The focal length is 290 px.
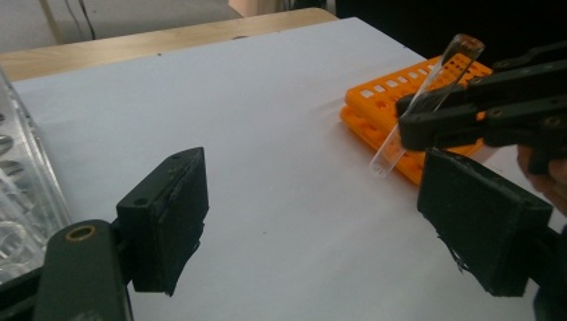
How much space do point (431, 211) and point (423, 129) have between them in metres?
0.085

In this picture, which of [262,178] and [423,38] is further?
[423,38]

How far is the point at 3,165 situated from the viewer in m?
0.154

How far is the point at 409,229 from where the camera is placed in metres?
0.260

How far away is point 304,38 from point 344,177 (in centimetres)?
29.0

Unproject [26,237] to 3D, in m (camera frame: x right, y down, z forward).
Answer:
(-0.118, 0.035, 0.132)

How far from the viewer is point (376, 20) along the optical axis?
121.1 cm

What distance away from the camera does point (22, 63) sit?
1.160 ft

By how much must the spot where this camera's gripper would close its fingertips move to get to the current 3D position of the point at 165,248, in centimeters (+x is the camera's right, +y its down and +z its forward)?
(-3.8, 1.3, -4.5)

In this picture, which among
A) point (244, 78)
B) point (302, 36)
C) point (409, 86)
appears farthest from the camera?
point (302, 36)

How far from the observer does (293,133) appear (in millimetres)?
320

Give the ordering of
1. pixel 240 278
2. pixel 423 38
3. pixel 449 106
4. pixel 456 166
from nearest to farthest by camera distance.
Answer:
pixel 456 166
pixel 449 106
pixel 240 278
pixel 423 38

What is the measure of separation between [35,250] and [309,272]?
16.4cm

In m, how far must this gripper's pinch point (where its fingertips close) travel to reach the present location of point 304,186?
0.160

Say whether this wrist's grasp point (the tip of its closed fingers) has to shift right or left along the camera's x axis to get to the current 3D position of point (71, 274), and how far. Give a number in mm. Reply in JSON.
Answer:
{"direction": "left", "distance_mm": 47}

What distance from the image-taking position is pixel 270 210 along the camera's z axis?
249 mm

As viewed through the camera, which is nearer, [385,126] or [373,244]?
[373,244]

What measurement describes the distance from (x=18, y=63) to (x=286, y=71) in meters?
0.332

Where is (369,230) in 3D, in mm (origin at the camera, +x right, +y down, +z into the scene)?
(75, 61, 252)

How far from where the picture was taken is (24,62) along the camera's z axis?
1.166 ft

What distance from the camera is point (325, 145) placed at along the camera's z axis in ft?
1.034

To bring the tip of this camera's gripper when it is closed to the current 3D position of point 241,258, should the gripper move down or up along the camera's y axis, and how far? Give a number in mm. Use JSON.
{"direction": "down", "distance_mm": 66}

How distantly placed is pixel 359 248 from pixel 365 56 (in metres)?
0.340

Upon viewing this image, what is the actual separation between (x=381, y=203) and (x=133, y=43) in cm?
40.7

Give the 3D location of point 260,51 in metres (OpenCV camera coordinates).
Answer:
(-0.034, -0.160, 0.425)

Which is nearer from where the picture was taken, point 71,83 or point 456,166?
point 456,166

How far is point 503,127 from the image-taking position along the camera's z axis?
0.146 metres
